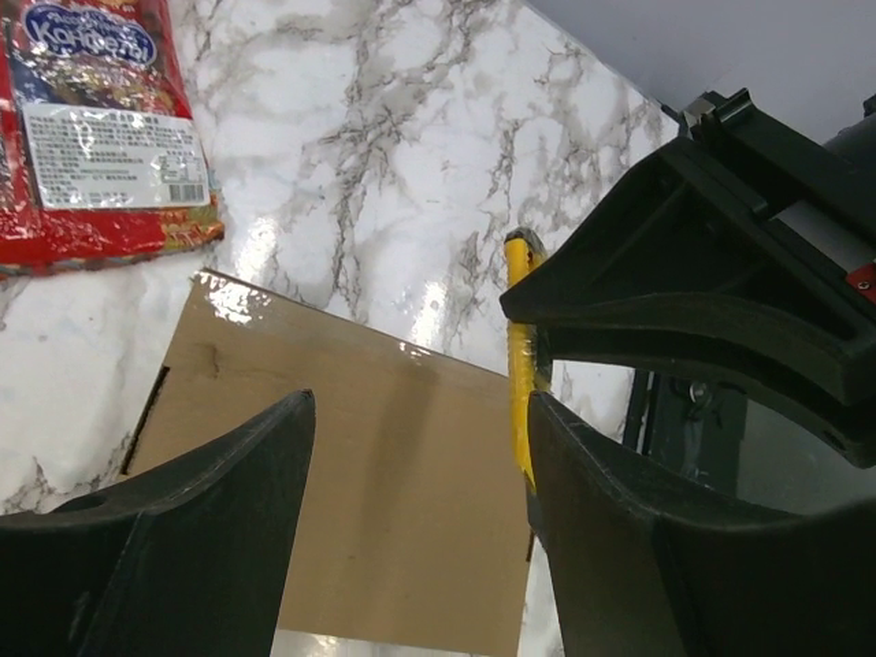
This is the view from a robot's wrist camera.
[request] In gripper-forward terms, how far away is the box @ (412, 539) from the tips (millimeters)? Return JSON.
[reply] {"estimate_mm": 35}
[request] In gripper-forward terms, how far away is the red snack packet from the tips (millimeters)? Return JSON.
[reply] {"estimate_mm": 212}
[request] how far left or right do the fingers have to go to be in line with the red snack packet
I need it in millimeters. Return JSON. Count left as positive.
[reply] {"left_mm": 208}
